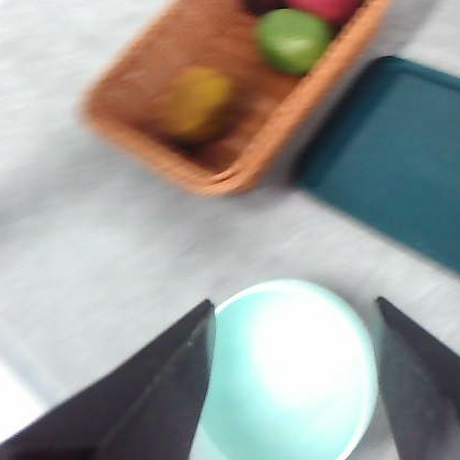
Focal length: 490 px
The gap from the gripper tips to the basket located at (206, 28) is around 433 mm.
